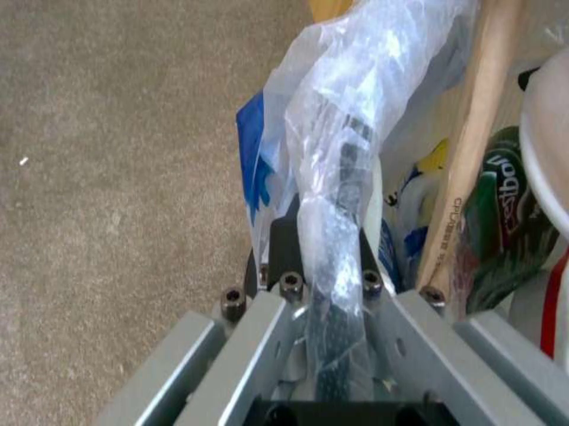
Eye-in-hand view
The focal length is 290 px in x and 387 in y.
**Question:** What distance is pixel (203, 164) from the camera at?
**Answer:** 18.3 in, roughly.

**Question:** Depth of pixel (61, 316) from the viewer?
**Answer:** 14.5 in or so.

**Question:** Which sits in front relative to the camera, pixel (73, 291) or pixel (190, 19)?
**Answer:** Pixel (73, 291), by the look of it.

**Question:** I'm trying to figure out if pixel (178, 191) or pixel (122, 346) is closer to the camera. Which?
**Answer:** Pretty sure it's pixel (122, 346).

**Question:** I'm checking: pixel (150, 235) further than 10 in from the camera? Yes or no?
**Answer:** yes

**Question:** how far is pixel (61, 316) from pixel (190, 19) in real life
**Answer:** I'd say 16.8 in.

